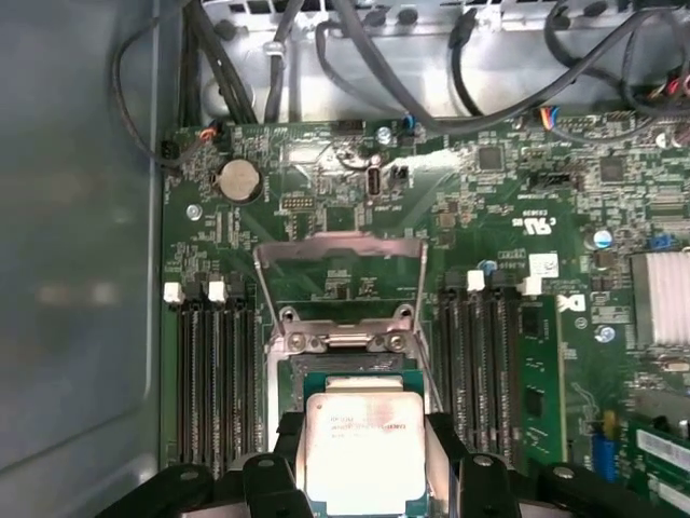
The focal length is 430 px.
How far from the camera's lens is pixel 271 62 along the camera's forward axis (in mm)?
235

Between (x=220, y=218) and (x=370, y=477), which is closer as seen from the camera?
(x=370, y=477)

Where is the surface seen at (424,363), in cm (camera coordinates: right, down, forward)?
(3.8, 4.6, 19.9)

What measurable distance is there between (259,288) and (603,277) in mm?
163

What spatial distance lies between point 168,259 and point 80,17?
10.4 centimetres

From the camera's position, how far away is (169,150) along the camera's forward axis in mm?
207

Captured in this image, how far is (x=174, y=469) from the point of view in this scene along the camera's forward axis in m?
0.109

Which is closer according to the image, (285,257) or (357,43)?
(357,43)

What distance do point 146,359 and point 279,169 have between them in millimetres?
110

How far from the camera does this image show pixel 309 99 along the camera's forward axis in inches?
9.03

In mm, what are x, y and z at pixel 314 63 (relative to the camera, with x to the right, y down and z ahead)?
(-15, -109, 231)

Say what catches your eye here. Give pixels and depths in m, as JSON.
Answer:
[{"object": "cpu cover", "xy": [340, 248], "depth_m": 0.207}]

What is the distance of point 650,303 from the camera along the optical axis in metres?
0.187

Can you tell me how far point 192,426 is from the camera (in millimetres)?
201

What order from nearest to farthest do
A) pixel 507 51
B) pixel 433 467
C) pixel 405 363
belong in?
pixel 433 467 → pixel 405 363 → pixel 507 51

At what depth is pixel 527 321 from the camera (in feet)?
0.605

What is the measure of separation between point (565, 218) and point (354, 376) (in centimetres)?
12.8

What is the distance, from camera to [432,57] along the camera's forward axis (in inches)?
8.94
